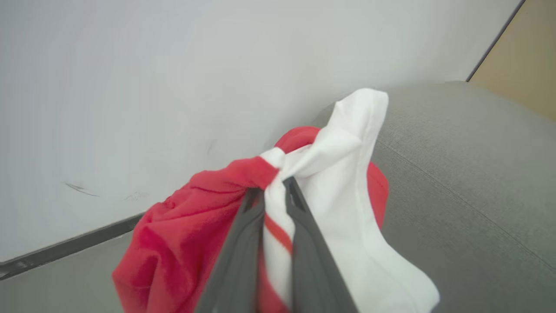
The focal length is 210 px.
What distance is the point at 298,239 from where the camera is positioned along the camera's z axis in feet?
0.227

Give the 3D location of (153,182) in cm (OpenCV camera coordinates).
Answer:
(-28.7, 3.9, 48.8)

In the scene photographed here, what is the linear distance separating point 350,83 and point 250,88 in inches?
14.42

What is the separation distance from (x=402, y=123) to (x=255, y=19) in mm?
352

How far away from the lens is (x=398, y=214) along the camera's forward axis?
1.277ft

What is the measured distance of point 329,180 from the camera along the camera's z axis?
0.328 feet

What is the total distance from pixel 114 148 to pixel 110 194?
121mm

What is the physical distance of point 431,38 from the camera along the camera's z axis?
0.769m

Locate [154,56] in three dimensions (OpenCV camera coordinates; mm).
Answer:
(-193, -170, 326)

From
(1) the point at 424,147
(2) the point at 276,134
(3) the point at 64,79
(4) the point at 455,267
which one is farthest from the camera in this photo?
(2) the point at 276,134

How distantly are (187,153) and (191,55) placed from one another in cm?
21.7

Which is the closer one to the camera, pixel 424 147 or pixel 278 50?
pixel 424 147

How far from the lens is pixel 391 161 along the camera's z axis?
397mm

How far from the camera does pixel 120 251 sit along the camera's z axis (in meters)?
0.493

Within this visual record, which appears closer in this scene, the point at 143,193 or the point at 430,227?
the point at 430,227

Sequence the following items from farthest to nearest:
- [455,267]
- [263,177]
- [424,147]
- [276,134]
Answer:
[276,134]
[424,147]
[455,267]
[263,177]

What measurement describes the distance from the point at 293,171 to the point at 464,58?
1604 millimetres

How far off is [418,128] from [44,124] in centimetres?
64.0

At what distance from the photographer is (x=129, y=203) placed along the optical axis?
0.486m

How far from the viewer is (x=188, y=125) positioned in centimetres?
44.4

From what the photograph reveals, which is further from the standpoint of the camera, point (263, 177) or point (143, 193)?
point (143, 193)

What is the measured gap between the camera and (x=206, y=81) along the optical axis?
0.403 meters

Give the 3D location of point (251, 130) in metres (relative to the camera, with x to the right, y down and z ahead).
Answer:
(-0.070, -0.094, 0.564)
